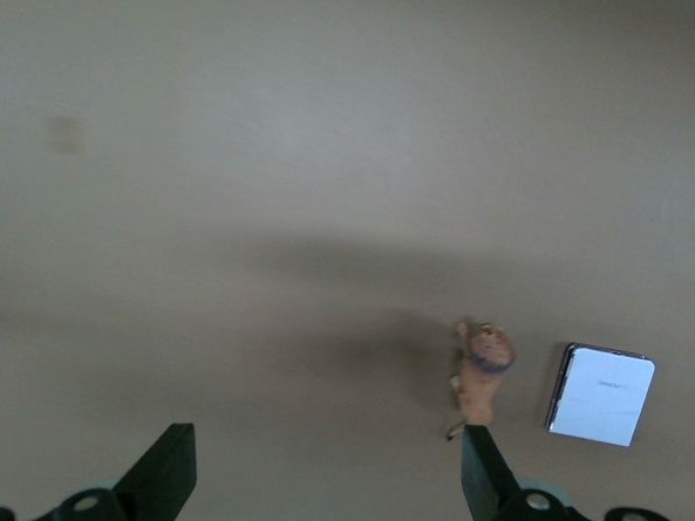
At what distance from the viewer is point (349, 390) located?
416mm

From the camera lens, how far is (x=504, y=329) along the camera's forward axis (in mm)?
405

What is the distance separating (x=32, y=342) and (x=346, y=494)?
32.2cm

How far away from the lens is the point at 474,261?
39.5 centimetres

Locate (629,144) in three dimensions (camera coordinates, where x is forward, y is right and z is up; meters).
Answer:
(0.375, 0.239, 0.098)

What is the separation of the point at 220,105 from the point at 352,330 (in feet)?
0.726

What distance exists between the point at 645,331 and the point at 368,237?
0.875 feet

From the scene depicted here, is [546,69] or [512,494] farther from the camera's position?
[546,69]

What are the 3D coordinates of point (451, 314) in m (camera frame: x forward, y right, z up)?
(0.403, 0.093, -0.048)

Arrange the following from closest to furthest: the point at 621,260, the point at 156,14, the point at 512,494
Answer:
the point at 512,494 → the point at 156,14 → the point at 621,260

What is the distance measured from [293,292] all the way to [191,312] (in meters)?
0.093

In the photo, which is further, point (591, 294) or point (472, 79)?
point (591, 294)

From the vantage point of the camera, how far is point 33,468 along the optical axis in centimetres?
43.4

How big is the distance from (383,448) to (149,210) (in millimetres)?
303

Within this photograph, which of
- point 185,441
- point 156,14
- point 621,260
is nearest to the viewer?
point 185,441

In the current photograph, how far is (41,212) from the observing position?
394 millimetres

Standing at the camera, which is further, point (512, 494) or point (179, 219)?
point (179, 219)

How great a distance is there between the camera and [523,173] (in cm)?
38.1

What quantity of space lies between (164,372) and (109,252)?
11.8 cm

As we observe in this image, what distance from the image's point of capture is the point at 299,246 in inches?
15.56

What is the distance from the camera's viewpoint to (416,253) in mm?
395

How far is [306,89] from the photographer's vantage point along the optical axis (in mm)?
373

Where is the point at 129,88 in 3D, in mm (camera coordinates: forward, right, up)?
(376, -179, 141)
